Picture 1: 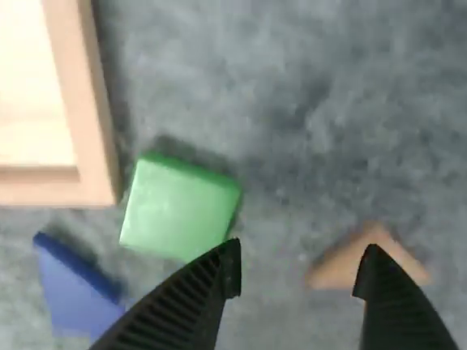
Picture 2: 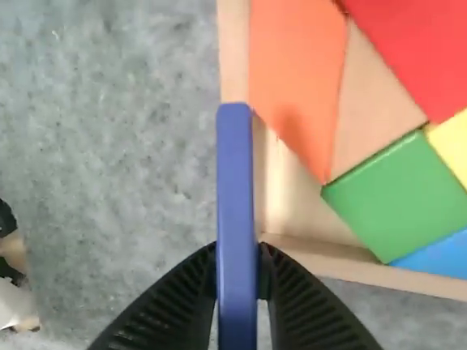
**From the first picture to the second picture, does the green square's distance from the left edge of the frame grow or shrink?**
grow

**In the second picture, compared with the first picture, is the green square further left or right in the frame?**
right

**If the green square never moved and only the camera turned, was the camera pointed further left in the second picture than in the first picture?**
yes

